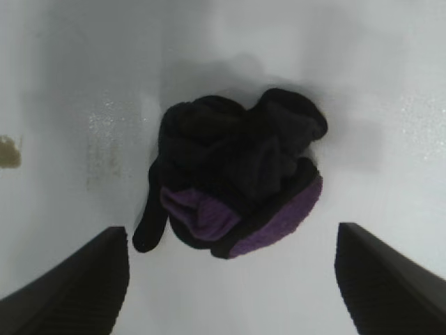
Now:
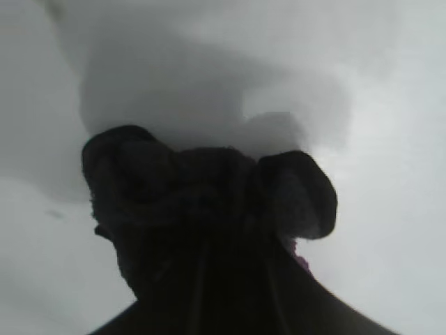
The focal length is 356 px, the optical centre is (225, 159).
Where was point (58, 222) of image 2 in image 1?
out of view
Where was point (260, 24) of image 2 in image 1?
[40, 54]
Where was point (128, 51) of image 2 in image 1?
out of view
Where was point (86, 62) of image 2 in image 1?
out of view
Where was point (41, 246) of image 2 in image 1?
out of view
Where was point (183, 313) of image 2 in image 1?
on the gripper
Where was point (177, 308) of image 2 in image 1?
on the gripper
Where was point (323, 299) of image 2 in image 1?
on the gripper
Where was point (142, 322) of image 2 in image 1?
on the gripper
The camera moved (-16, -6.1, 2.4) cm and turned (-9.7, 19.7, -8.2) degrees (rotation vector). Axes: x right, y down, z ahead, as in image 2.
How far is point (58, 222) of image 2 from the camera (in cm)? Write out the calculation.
Match in image 1: out of view, so can't triangulate
Depth ≈ 14.4 cm
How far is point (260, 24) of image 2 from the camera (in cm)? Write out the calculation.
Match in image 1: (40, 54)
Lens distortion: small
With the camera's turn undone = (40, 54) rotated by (9.7, -19.7, 8.2) degrees = (-157, -110)
Parallax in x = -157 - 260 = -417 px
Pixels from centre = -157 - 225 = -382 px
Depth = (focal length × move right - pixels from centre × move ahead) / parallax = (356 × (-16) - (-382) × 2.4) / (-417) = (-5696 - (-916.8)) / (-417) = -4779.2 / (-417) = 11.5 cm
